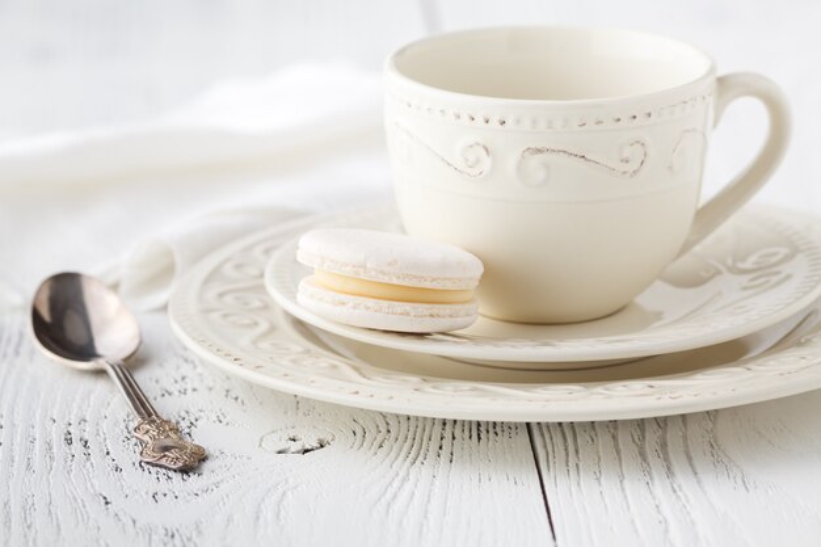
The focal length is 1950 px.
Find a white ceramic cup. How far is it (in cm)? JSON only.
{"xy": [565, 158], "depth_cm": 49.9}
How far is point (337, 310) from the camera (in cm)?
49.7
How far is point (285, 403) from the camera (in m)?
0.511
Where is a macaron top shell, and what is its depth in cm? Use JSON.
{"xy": [390, 259], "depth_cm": 49.1}
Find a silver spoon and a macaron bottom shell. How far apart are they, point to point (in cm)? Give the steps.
Silver spoon: pixel (105, 346), depth ≈ 55.1 cm
Macaron bottom shell: pixel (384, 311), depth ≈ 49.2 cm
Gap across the image ≈ 8.1 cm
Depth gap = 55.1 - 49.2 = 5.9 cm
Distance = sqrt(gap across the image^2 + depth gap^2) = sqrt(8.1^2 + 5.9^2) = 10.0 cm
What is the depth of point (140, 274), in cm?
60.9
